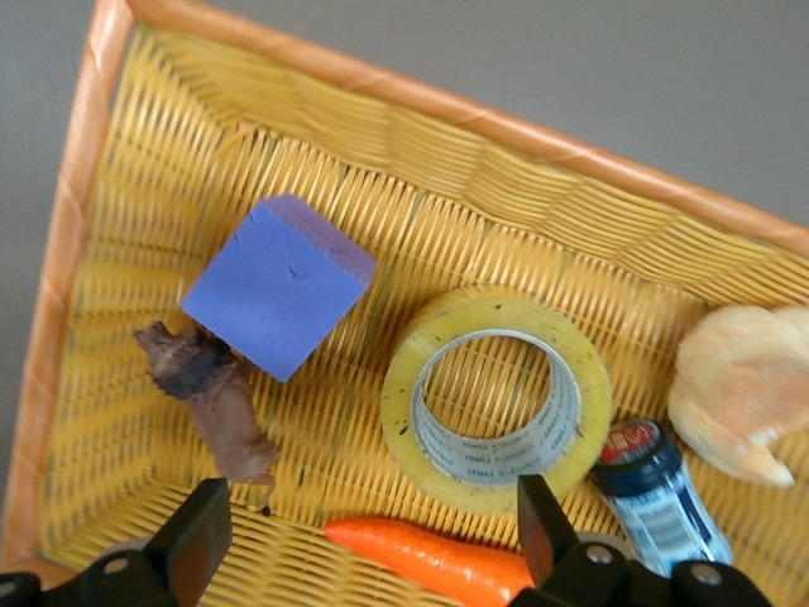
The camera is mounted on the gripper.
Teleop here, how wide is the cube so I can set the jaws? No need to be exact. 6 centimeters
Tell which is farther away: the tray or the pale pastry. the pale pastry
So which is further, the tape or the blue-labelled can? the tape
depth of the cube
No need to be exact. 21 centimeters
